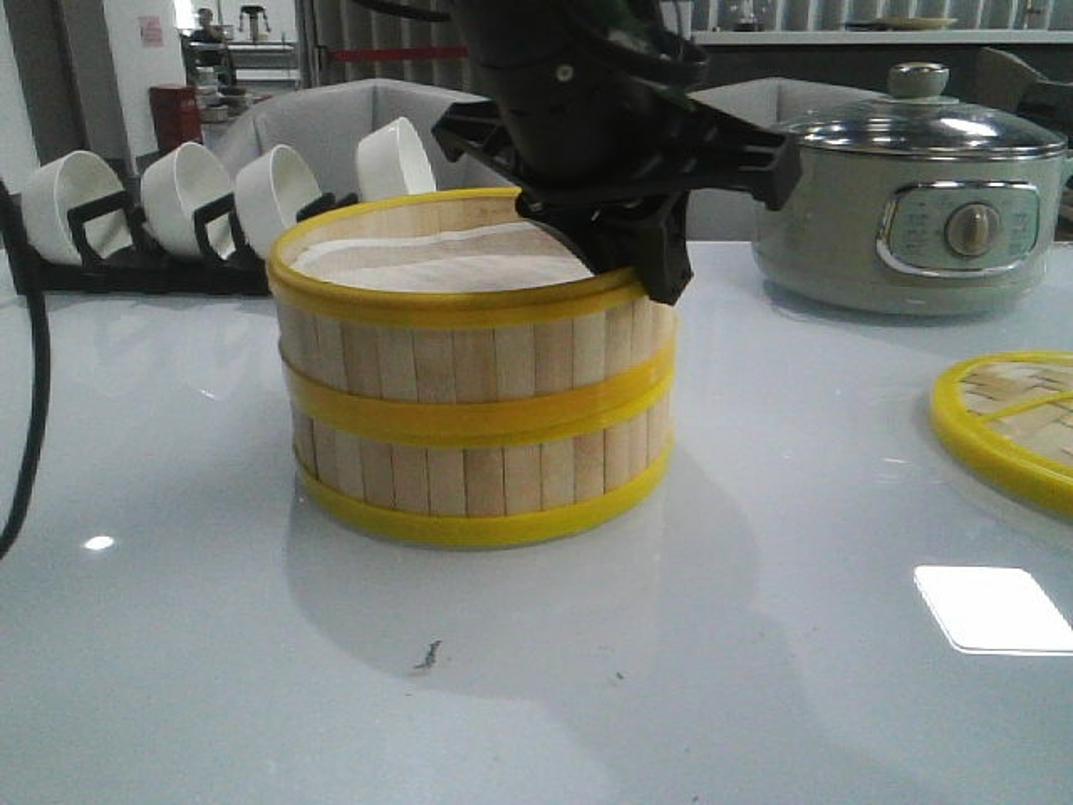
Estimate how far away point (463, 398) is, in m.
0.366
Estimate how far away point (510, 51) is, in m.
0.268
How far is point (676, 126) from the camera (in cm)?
31.2
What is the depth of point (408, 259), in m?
0.534
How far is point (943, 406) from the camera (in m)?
0.503
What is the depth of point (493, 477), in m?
0.387
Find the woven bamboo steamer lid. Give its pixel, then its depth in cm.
(1008, 415), 47.3 cm
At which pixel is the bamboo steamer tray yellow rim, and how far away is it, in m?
(463, 311), 0.351 m
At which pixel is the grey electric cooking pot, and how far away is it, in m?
(916, 202), 0.628 m
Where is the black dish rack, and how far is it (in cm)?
(106, 237), 85.3 cm
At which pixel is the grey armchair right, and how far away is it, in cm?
(715, 215), 108.3 cm
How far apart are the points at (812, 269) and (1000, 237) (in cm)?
13.8
